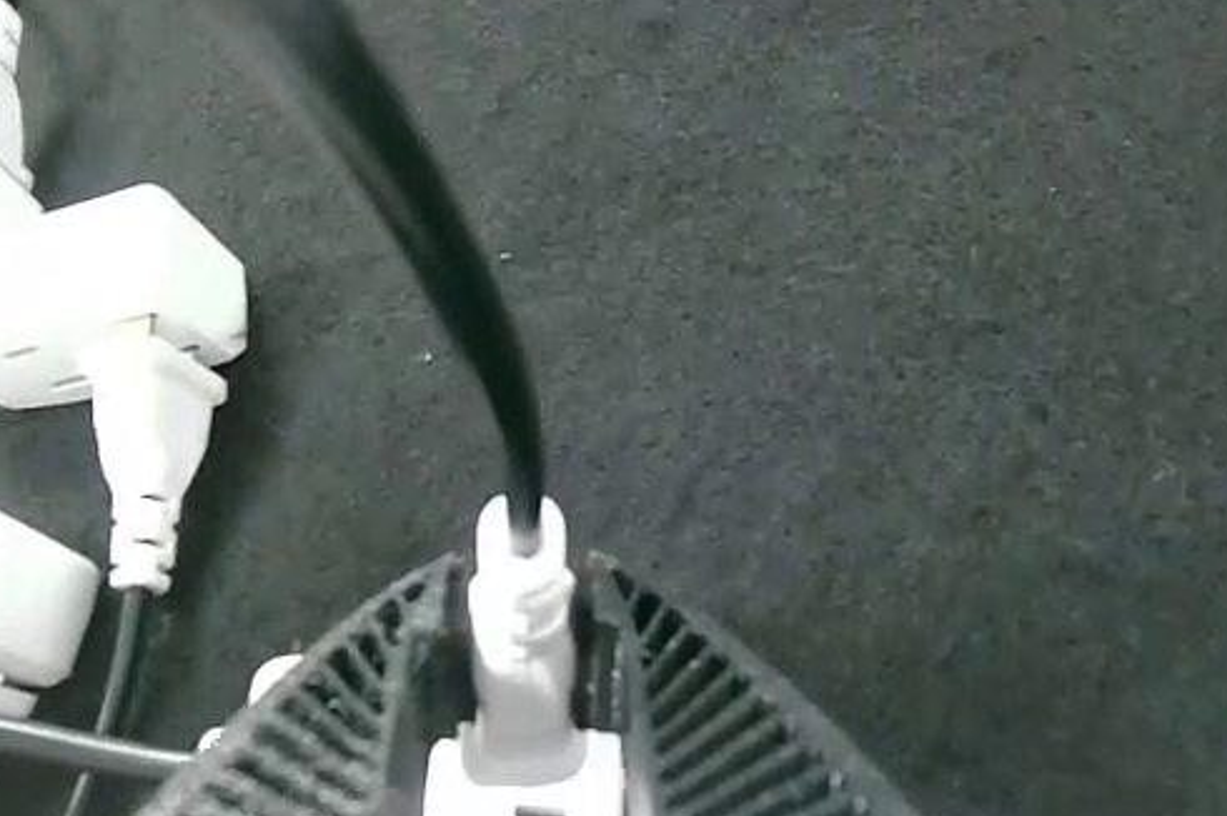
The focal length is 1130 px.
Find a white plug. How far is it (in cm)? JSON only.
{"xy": [527, 652], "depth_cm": 12.1}
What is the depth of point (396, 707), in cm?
10.5
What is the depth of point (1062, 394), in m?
0.170
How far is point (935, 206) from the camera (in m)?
0.189
